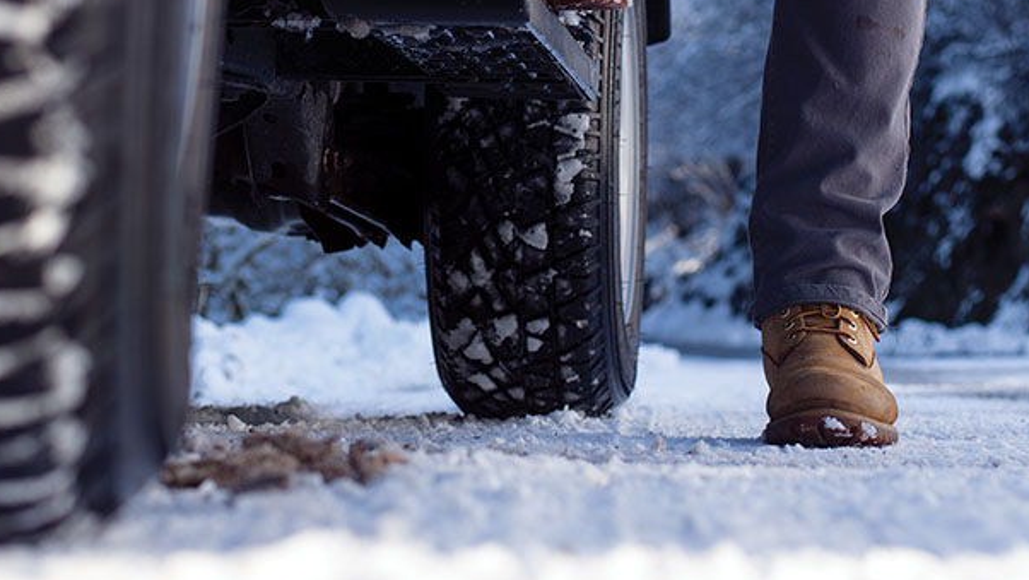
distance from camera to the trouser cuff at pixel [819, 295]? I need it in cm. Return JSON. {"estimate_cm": 204.8}
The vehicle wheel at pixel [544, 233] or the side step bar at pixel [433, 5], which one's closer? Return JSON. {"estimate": "side step bar"}
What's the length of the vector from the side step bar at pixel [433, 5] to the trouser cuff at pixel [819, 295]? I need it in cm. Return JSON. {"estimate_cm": 59.5}
